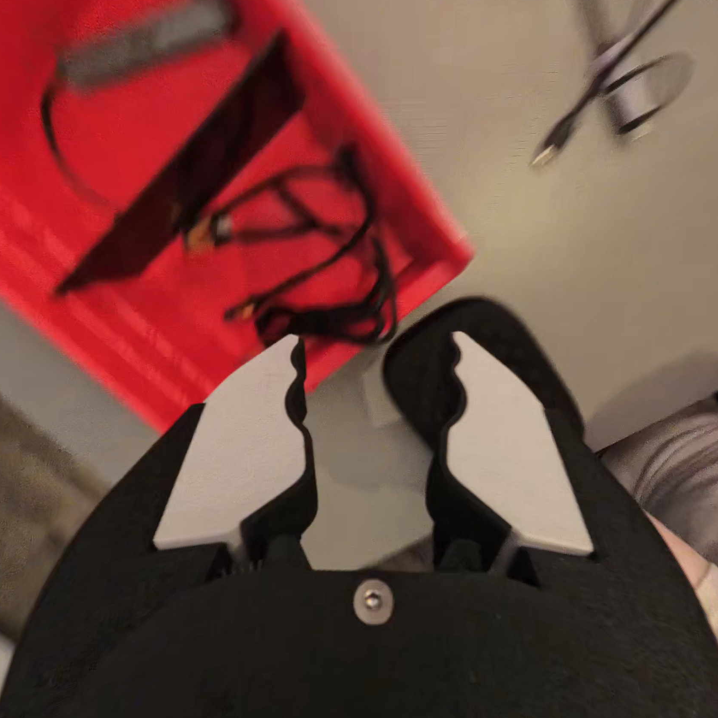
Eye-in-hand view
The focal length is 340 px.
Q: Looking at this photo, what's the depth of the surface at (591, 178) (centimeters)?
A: Roughly 23.7 cm from the viewpoint.
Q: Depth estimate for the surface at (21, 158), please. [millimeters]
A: The surface at (21, 158) sits about 267 mm away.
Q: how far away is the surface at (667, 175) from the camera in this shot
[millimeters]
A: Approximately 231 mm.
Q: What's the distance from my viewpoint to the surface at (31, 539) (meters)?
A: Roughly 1.544 m from the viewpoint.
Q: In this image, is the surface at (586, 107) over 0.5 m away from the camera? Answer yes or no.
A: no
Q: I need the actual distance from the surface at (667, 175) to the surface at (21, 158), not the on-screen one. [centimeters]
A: Approximately 46.4 cm.
